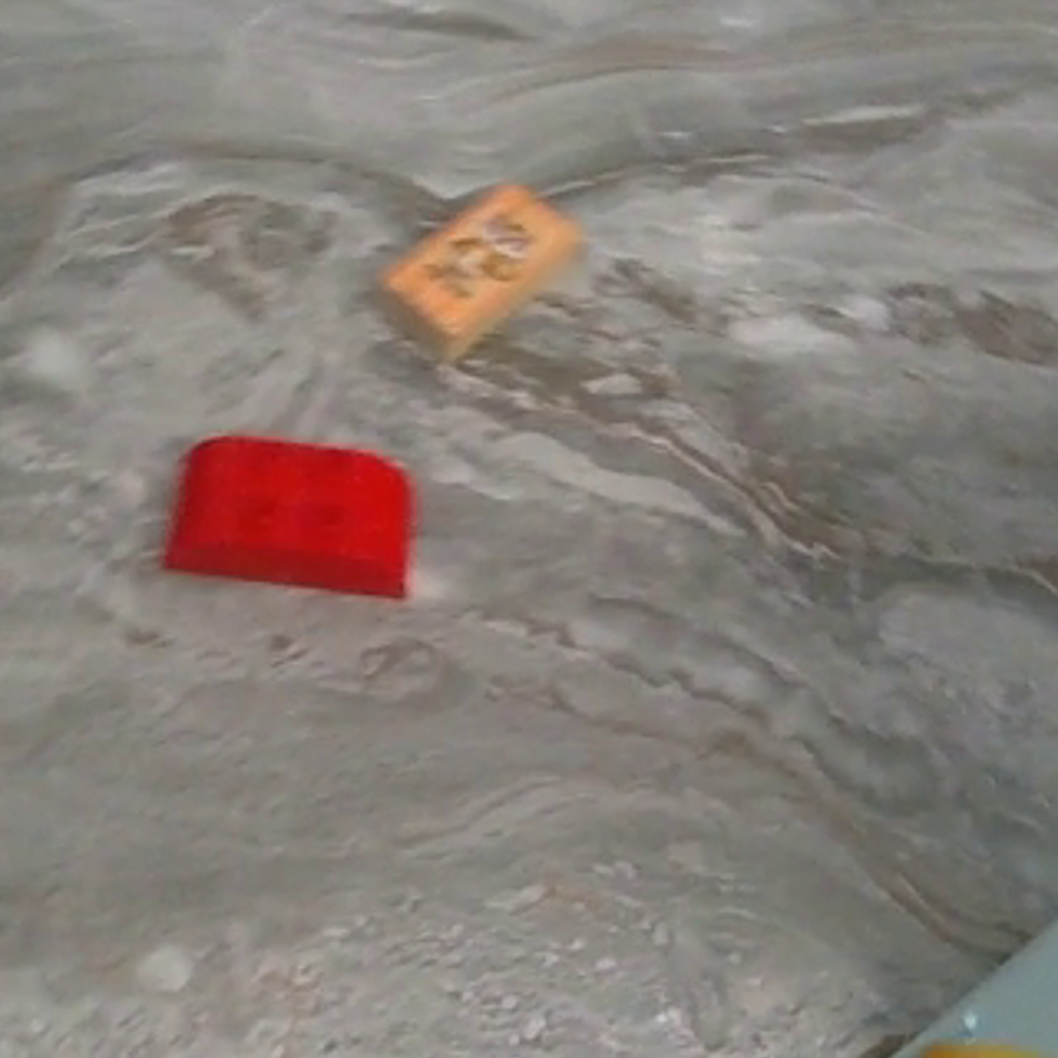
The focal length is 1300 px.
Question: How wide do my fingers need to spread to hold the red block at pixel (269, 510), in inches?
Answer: Just about 1.4 inches.

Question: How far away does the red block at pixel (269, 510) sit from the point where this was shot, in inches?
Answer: Approximately 12.7 inches.

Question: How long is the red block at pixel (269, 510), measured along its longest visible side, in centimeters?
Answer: close to 5.9 centimeters

